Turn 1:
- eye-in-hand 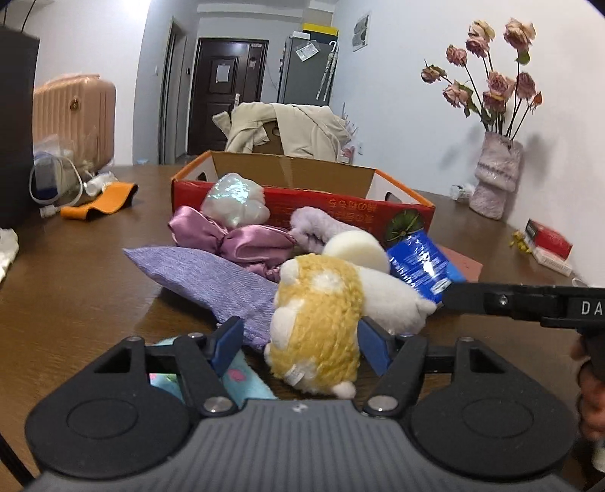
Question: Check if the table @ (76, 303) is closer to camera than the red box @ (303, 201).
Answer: yep

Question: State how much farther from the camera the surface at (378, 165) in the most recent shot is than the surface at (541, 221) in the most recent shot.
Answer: 106.2 centimeters

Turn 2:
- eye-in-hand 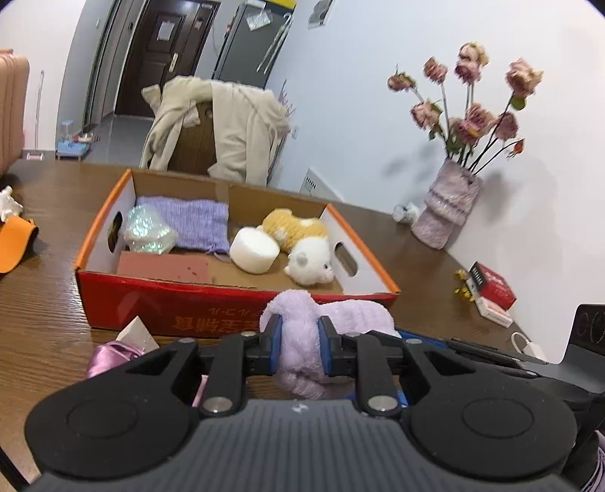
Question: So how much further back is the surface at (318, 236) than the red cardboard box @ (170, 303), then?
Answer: 18.9 centimeters

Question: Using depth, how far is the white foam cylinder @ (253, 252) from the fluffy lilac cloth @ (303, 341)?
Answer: 22.2 centimeters

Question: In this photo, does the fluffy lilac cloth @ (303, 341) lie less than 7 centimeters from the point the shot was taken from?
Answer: nope

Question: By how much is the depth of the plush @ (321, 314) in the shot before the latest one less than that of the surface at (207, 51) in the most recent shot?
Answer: 317.5 centimeters

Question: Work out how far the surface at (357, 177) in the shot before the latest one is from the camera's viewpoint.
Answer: 53.2 centimeters

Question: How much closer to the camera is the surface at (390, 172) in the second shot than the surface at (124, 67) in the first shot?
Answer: 82.8 centimeters

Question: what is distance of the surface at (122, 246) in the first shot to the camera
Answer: 28.0 centimeters

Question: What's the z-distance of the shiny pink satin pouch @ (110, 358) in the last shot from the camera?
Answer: 14.1 centimeters

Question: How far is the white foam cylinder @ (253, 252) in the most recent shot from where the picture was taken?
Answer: 34.7 centimeters

